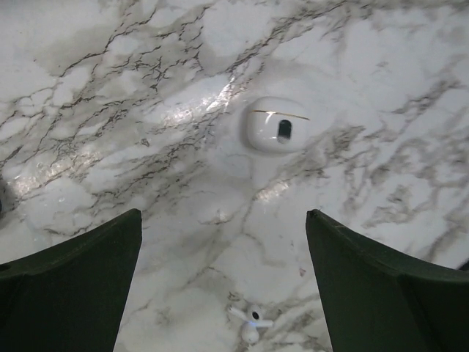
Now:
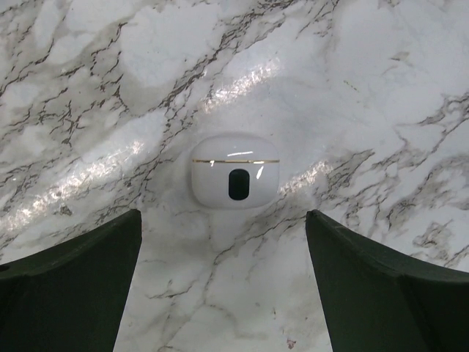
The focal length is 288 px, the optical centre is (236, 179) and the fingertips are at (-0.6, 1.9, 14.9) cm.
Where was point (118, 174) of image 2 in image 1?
[189, 118]
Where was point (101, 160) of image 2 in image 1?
[178, 105]
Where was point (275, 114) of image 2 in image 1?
[303, 89]
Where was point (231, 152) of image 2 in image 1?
[280, 108]
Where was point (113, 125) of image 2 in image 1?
[191, 79]
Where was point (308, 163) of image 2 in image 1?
[322, 129]
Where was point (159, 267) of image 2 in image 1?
[211, 197]
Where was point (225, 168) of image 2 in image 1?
[277, 118]
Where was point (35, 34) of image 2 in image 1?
[142, 3]
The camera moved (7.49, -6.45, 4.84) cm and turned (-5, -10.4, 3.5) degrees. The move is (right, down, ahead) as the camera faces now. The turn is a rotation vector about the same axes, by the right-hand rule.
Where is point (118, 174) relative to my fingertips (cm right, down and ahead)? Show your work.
In image 1: (189, 118)
Lens distortion: small
Without the rotation = (189, 118) rotated by (5, 10.4, -3.5) degrees = (237, 94)
Disparity in x = 237 - 118 = 119 px
Pixels from centre = 237 - 236 = 1 px
Depth = (focal length · move right - pixels from centre · move ahead) / disparity = (288 · 7.49 - 1 · 4.84) / 119 = (2157.12 - 4.84) / 119 = 2152.28 / 119 = 18.1 cm
Right of the camera = (x - centre x) · depth / focal length = (118 - 236) · 18.1 / 288 = -7.4 cm
Down from the camera = (y - centre y) · depth / focal length = (174 - 179) · 18.1 / 288 = -0.3 cm
From the fingertips = (right, down, depth) - fingertips = (-7.4, -0.3, 18.1) - (-0.6, 1.9, 14.9) = (-6.8, -2.2, 3.2) cm
Between the fingers? no
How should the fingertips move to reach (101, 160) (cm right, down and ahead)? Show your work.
In image 1: (178, 105)
Lens distortion: small
Without the rotation = (178, 105) rotated by (5, 10.4, -3.5) degrees = (225, 82)
Disparity in x = 225 - 101 = 124 px
Pixels from centre = 225 - 236 = -11 px
Depth = (focal length · move right - pixels from centre · move ahead) / disparity = (288 · 7.49 - (-11) · 4.84) / 124 = (2157.12 - (-53.24)) / 124 = 2210.36 / 124 = 17.8 cm
Right of the camera = (x - centre x) · depth / focal length = (101 - 236) · 17.8 / 288 = -8.3 cm
Down from the camera = (y - centre y) · depth / focal length = (160 - 179) · 17.8 / 288 = -1.2 cm
From the fingertips = (right, down, depth) - fingertips = (-8.3, -1.2, 17.8) - (-0.6, 1.9, 14.9) = (-7.7, -3.1, 2.9) cm
Between the fingers? no
